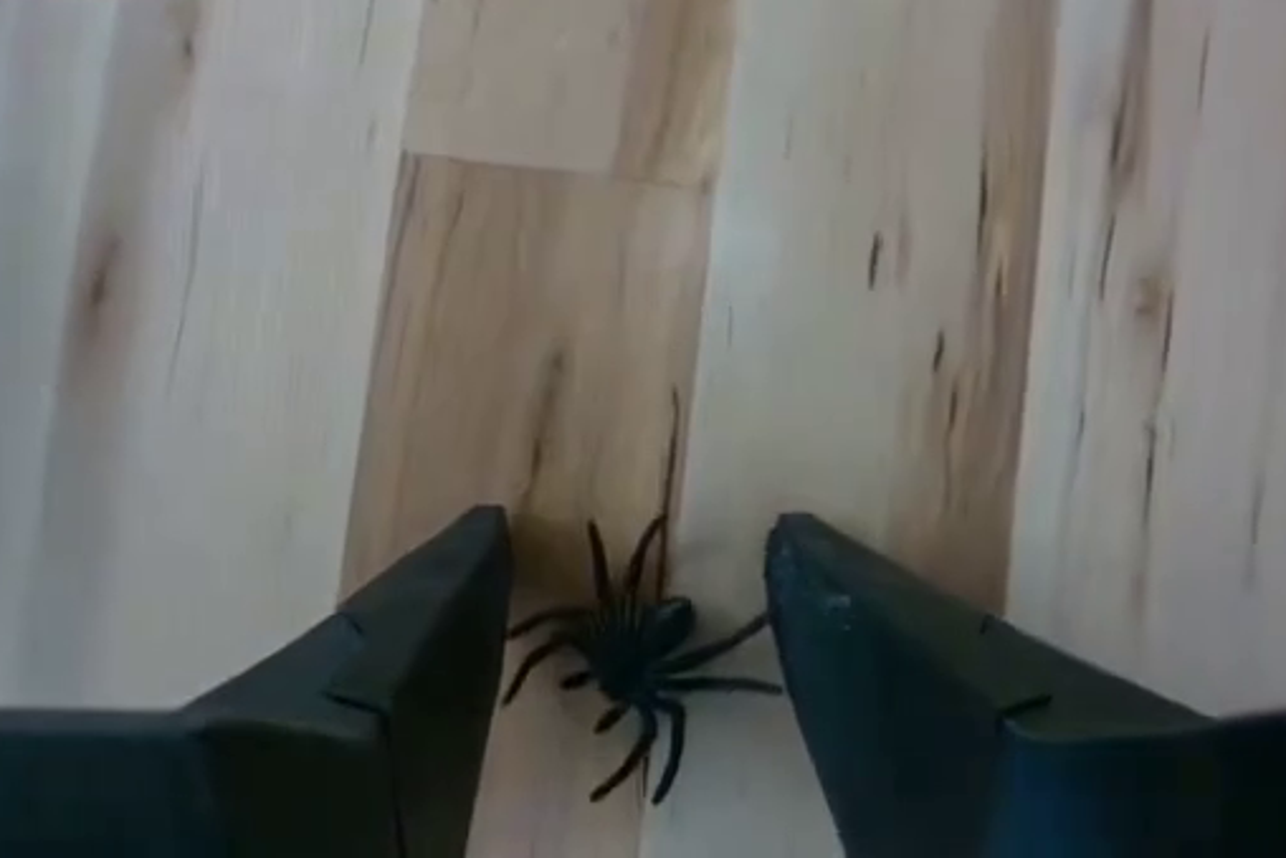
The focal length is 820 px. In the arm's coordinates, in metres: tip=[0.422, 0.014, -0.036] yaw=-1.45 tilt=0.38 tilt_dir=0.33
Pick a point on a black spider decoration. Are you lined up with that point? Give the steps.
Black spider decoration: at (634, 656)
Where the gripper would land: (650, 552)
Offset right in the picture ≈ -0.002 m
Offset up in the picture ≈ -0.009 m
Picture right, in the arm's axes = (cos(yaw), sin(yaw)) = (cos(-1.45), sin(-1.45)) = (0.121, -0.993)
Picture up, in the arm's axes = (-sin(yaw), cos(yaw)) = (0.993, 0.121)
Move = offset right × picture right + offset up × picture up = -0.002 × (0.121, -0.993) + (-0.009) × (0.993, 0.121) = (-0.009, 0.001) m
Target = tip + move = (0.422, 0.014) + (-0.009, 0.001) = (0.413, 0.015) m
Distance to move = √((-0.009)² + 0.001²) = 0.009 m
Lined up (within 0.02 m)? 0.009 < 0.02, so yes
